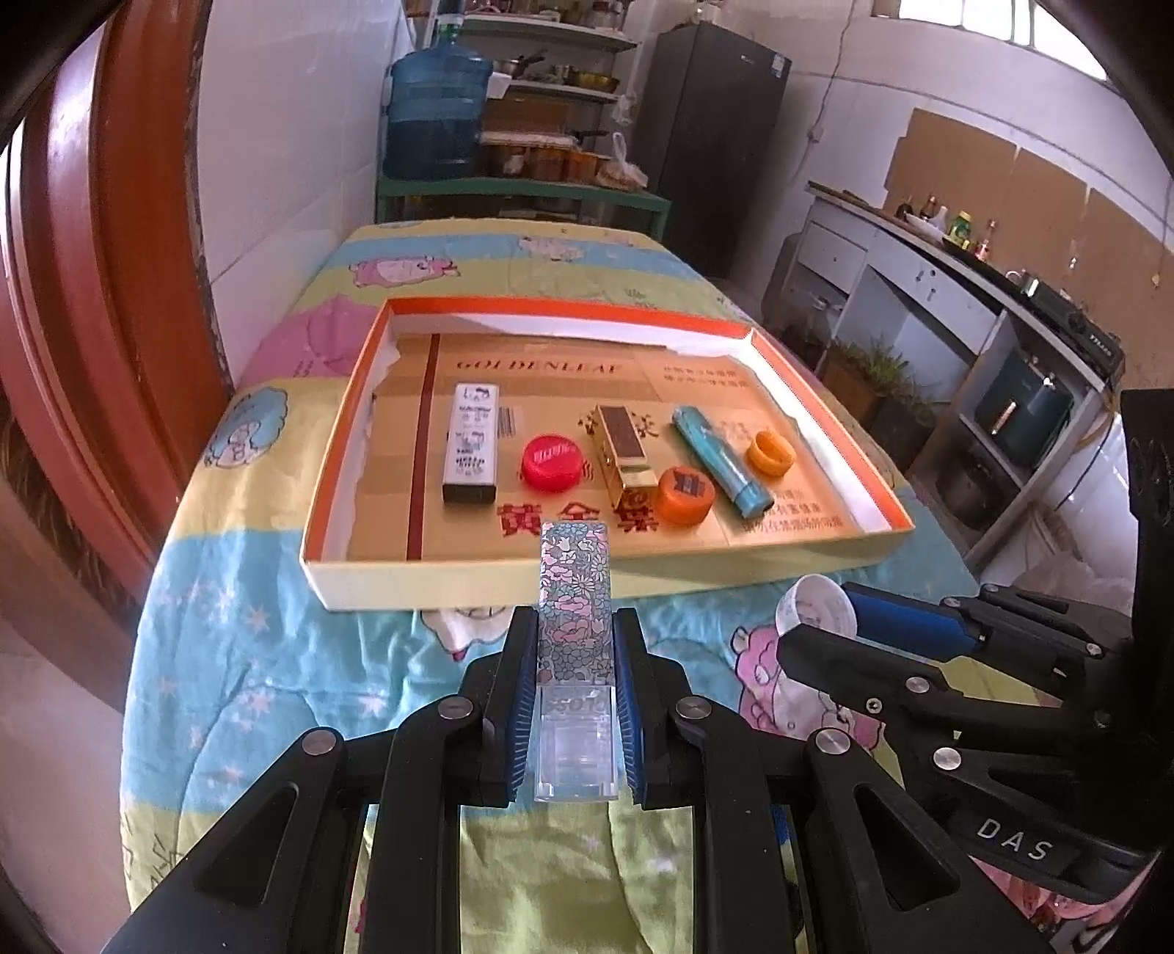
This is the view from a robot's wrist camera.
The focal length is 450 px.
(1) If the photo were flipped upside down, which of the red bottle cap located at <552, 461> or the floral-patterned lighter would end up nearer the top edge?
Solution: The floral-patterned lighter.
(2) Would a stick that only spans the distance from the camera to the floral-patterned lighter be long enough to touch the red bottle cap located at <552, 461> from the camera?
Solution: No.
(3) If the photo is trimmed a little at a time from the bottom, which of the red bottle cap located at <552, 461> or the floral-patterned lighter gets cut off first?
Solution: The floral-patterned lighter.
